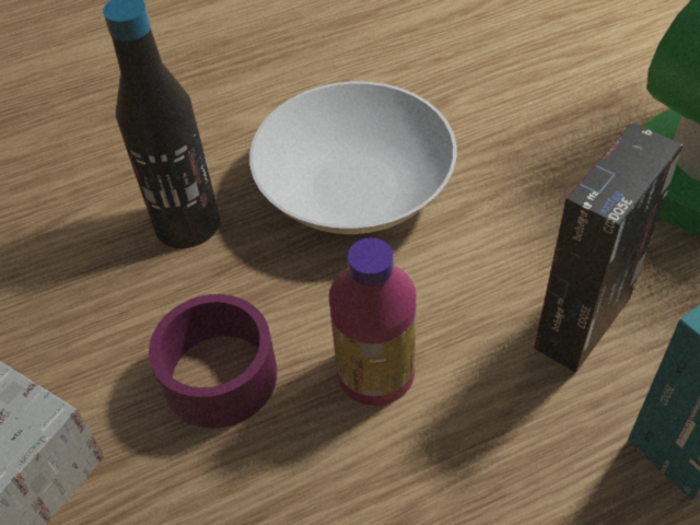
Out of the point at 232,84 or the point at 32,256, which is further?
the point at 232,84

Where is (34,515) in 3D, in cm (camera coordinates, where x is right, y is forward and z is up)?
(-21.9, 61.2, -17.5)

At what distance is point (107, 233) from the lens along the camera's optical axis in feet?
2.620

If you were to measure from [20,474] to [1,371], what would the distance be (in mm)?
83

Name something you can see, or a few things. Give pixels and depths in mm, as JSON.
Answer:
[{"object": "bowl", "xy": [353, 156], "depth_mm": 838}, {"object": "bottle", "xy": [373, 325], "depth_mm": 596}, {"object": "box", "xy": [604, 243], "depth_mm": 567}]

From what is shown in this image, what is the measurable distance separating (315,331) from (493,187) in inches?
8.76

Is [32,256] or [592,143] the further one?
[592,143]

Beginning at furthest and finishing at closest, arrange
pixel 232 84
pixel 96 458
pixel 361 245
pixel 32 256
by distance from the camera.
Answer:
pixel 232 84 > pixel 32 256 > pixel 96 458 > pixel 361 245

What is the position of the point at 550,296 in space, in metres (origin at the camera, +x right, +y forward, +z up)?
(0.146, 0.642, -0.025)

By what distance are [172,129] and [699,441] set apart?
0.437 meters

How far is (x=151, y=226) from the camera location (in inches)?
31.54

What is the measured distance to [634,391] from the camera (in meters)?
0.674

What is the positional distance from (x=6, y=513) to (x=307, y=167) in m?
0.401

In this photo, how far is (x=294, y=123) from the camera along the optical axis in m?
0.828

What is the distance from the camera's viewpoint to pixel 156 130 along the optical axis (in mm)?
674

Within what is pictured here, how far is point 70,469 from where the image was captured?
62.7 cm

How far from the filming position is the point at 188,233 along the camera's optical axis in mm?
769

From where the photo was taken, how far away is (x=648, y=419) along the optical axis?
0.611 metres
